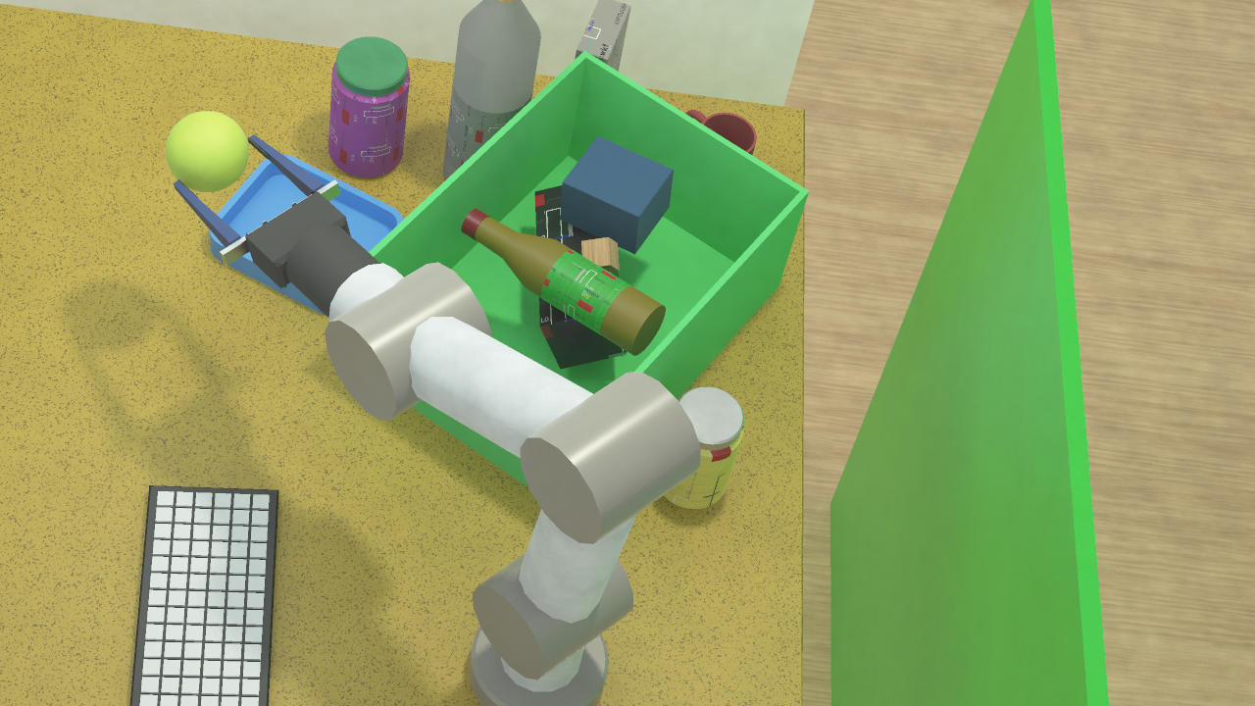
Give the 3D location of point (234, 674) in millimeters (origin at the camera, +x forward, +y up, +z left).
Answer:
(2222, -309, 378)

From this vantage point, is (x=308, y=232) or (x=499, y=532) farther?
(x=499, y=532)

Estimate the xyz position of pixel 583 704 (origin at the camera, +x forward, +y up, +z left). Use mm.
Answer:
(2236, -340, 42)

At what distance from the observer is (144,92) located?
2650 millimetres

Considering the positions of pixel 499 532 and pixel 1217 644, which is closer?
pixel 499 532

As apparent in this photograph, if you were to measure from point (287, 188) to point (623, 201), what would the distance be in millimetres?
410

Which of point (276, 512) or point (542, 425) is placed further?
point (276, 512)

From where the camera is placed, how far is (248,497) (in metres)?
2.338

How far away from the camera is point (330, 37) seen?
2.977 m

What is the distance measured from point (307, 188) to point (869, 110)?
6.323ft

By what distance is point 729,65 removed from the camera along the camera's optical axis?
9.783 ft

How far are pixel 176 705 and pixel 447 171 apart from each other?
721 mm

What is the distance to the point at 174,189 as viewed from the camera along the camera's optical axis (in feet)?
8.446

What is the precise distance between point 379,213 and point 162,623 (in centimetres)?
56.0

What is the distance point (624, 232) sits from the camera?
2456 mm

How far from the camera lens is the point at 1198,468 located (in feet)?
11.943

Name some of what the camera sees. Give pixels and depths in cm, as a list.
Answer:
- box (616,194): 244.1 cm
- keyboard (206,597): 226.9 cm

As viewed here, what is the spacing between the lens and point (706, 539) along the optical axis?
2.404m
